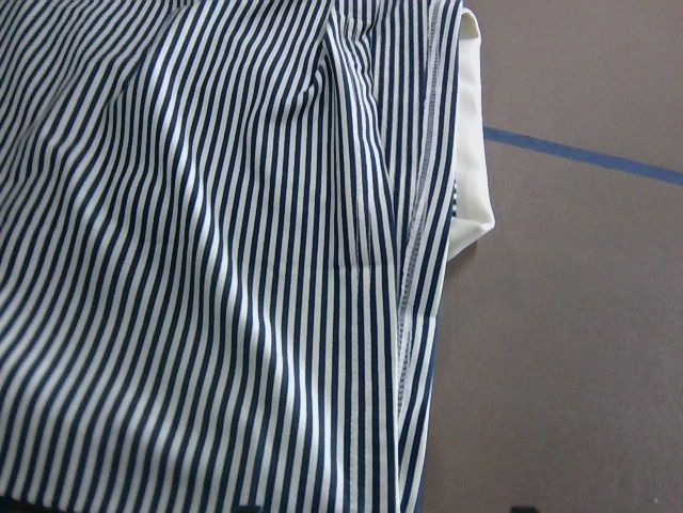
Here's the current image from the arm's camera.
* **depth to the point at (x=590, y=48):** 35.6cm
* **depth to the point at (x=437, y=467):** 21.7cm
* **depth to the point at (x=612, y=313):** 26.1cm
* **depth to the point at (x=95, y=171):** 25.9cm
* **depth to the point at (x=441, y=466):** 21.8cm
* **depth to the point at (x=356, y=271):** 24.7cm
